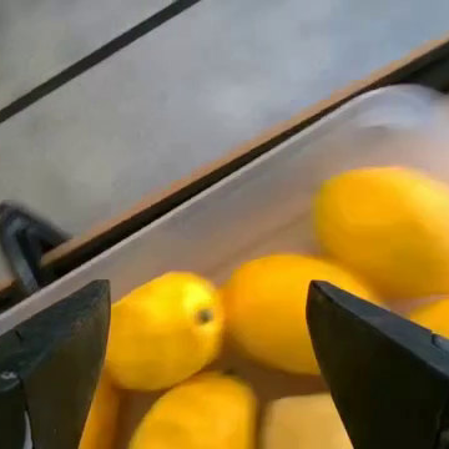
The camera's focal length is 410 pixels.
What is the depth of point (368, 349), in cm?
7.7
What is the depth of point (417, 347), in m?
0.068
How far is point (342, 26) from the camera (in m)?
1.267
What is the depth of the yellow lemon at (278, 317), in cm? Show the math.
Real span ≈ 5.0 cm
Edge pixels: (251, 356), (321, 260)
Apparent span = √((321 − 251)² + (356 − 260)²) = 119 px
Depth = focal length × real span ÷ apparent span = 410 × 5.0 ÷ 119 = 17.2 cm
